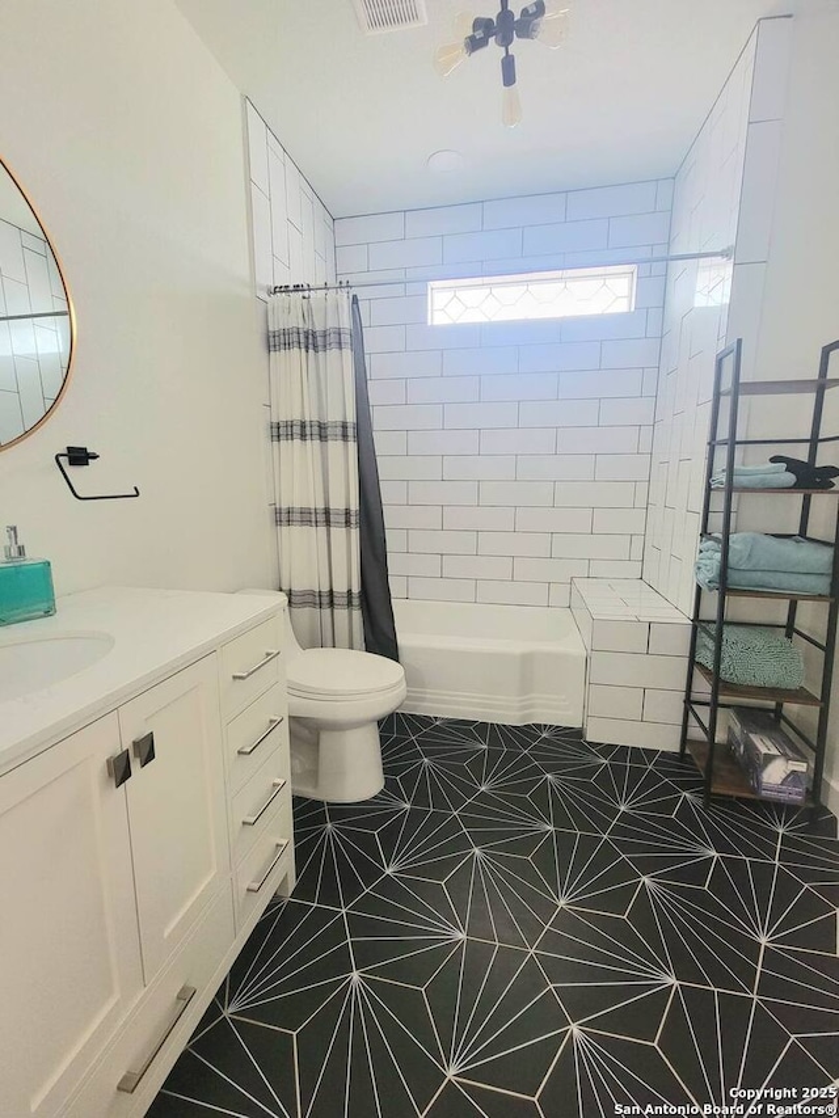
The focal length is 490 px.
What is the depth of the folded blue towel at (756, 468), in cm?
162.6
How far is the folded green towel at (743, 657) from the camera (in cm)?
171.6
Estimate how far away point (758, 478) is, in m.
1.605
